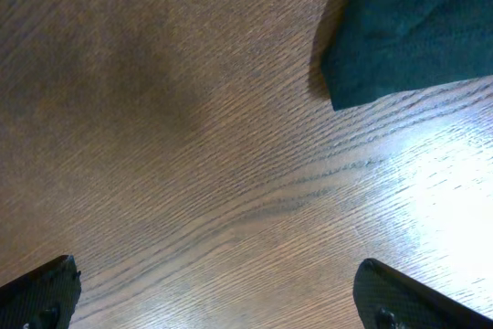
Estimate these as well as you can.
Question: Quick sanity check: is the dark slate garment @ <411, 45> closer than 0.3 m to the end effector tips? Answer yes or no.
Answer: yes

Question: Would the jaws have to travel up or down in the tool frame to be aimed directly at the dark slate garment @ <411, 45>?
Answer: up

